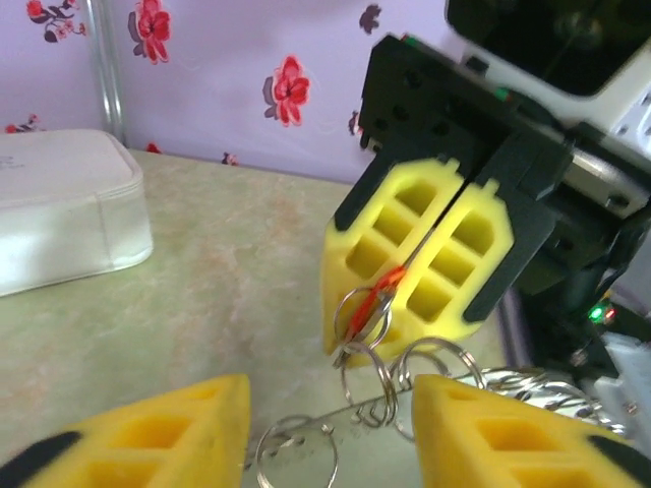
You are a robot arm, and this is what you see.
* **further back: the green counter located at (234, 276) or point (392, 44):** green counter located at (234, 276)
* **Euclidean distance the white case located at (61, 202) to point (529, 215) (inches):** 15
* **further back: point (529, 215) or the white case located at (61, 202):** white case located at (61, 202)
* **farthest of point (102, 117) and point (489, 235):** point (102, 117)
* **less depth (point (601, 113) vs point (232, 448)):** point (232, 448)
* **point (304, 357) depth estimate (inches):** 13
